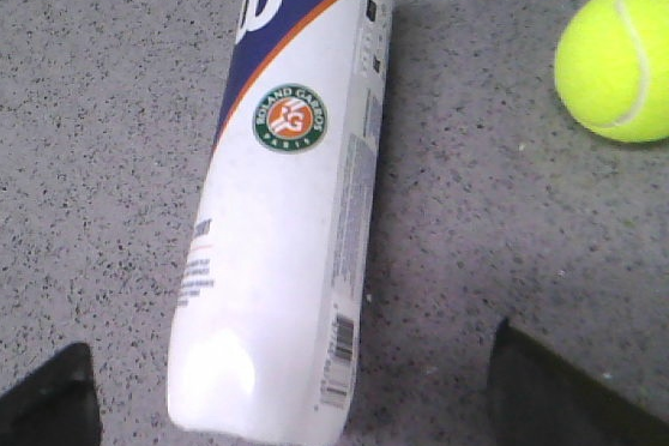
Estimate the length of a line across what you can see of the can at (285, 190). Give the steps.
Real size ≈ 6.4 cm
Opposite edges: (205, 181), (370, 201)
Size in the image = √((370 − 205)² + (201 − 181)²) = 166 px
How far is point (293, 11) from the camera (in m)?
0.235
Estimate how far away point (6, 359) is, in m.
0.287
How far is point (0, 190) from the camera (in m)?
0.328
